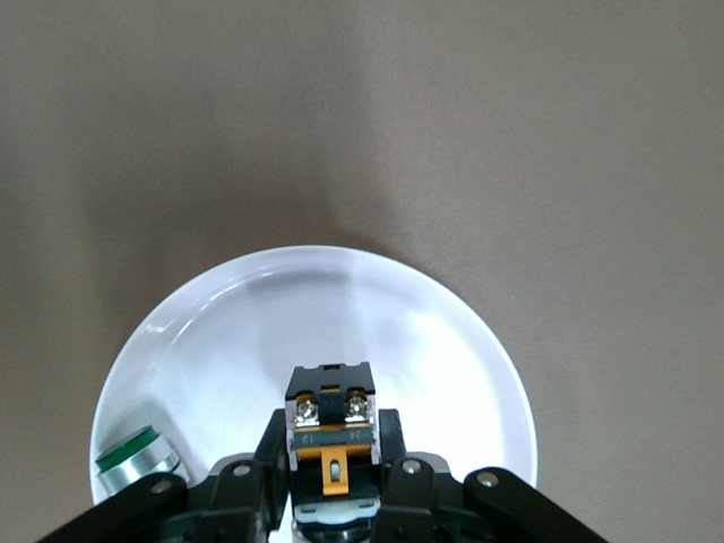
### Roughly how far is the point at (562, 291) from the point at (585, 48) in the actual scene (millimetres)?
Close to 106 mm.

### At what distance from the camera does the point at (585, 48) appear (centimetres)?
I'd estimate 18.8 cm.

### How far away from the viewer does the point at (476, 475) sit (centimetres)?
Roughly 11.0 cm.

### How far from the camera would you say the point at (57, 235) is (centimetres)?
18.8 cm, roughly.

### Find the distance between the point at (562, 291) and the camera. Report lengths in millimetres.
That's 195 mm.

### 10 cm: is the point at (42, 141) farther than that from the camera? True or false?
True

